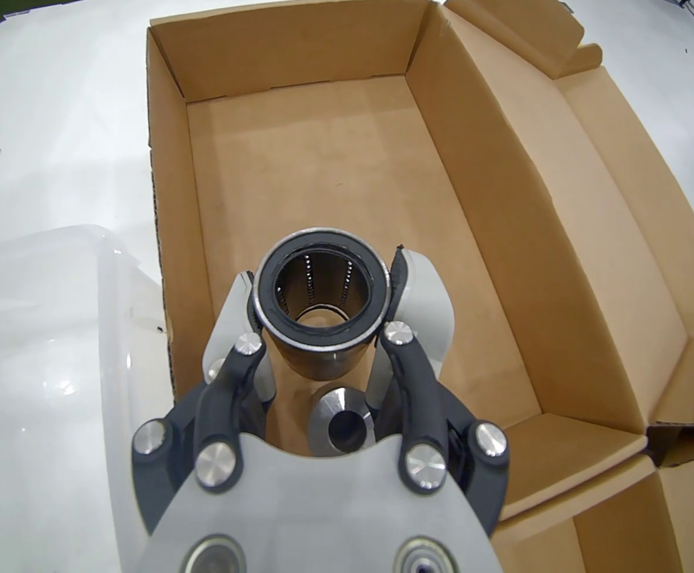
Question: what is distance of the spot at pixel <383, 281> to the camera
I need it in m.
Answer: ~0.105 metres

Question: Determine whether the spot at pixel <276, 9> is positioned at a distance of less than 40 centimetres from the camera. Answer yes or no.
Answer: yes

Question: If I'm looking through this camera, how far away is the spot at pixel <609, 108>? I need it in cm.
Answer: ~27.7 centimetres

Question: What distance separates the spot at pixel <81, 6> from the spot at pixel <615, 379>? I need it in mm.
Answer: ~561 millimetres

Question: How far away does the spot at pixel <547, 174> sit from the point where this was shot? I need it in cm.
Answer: ~16.2 centimetres

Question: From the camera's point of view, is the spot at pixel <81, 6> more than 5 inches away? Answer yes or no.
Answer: yes

